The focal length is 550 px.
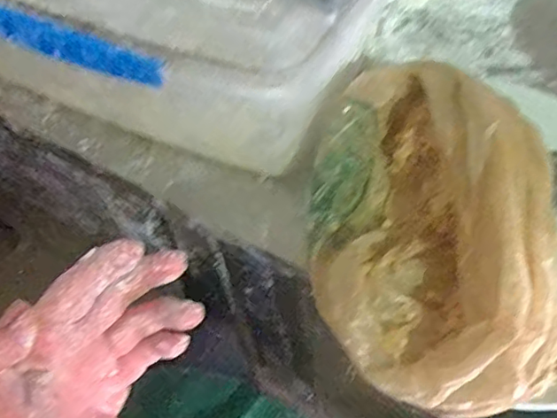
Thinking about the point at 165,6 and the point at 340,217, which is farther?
the point at 340,217

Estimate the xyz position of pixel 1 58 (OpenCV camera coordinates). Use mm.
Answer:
(-272, -150, 554)

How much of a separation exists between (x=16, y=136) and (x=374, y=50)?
1.207 feet

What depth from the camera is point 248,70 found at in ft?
1.21

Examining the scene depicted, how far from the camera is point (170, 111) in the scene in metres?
0.46

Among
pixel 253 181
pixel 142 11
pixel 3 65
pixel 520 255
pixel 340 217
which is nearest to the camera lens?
pixel 520 255

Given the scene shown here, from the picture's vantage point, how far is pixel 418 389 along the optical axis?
1.130ft

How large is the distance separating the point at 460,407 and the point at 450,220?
14.2 cm

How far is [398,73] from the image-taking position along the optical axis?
0.43 metres

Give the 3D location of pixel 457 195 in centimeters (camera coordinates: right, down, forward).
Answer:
(13.8, -1.1, 41.6)

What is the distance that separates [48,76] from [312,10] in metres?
0.29

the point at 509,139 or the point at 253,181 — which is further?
the point at 253,181

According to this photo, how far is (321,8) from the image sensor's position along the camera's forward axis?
364 millimetres

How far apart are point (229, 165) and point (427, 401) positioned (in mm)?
255

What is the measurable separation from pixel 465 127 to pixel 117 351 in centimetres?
28.8

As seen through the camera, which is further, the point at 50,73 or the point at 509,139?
the point at 50,73

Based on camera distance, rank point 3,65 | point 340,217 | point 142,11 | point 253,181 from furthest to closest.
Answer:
1. point 3,65
2. point 253,181
3. point 340,217
4. point 142,11

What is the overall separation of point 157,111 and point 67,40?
9.9 centimetres

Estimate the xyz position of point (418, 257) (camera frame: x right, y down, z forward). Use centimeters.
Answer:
(10.7, 3.6, 41.6)

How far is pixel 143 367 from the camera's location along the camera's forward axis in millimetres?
358

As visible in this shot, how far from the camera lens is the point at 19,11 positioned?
0.40m

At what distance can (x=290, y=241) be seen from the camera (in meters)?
0.47

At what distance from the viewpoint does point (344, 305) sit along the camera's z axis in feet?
1.21
